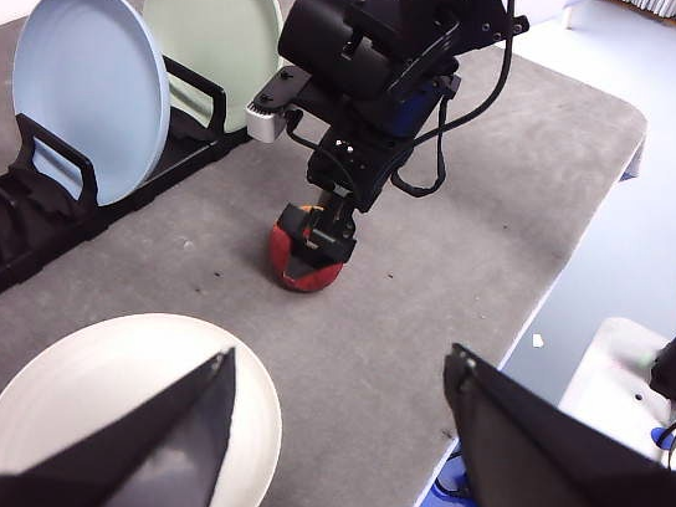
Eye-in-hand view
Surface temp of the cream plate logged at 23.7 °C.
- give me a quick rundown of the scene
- A black robot arm is reaching down to a red, rounded object on a table. To the left, a rack holds a light blue plate and a pale green one, and a cream plate lies flat in the foreground. Dark gripper fingers show at the bottom of the frame.
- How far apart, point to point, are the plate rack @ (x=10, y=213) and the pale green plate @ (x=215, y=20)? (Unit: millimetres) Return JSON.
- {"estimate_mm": 294}
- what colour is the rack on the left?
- Black
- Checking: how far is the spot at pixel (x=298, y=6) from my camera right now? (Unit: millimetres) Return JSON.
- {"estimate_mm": 364}
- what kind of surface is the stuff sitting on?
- It's on a table with a greyish-brown top.
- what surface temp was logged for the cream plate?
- 23.7 °C
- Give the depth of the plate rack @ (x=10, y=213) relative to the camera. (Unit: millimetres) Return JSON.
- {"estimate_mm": 498}
